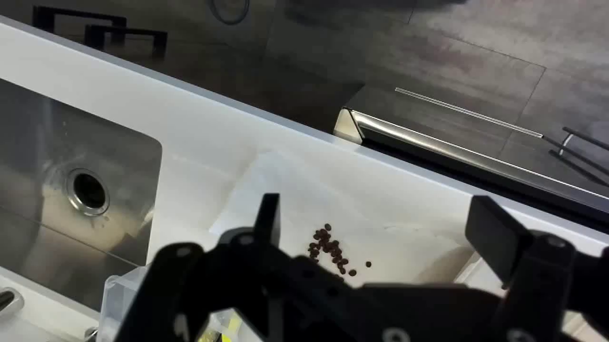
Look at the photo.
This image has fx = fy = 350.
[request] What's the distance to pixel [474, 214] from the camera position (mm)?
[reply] The depth is 154 mm.
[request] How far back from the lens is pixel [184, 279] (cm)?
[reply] Somewhere near 9.5 cm.
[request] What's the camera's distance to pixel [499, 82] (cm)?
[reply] Around 110.0 cm.
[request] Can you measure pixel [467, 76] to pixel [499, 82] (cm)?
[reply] Around 9.7 cm, point to point.
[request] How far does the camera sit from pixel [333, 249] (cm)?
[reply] Estimated at 50.0 cm.
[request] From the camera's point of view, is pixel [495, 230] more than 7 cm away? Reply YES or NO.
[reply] YES
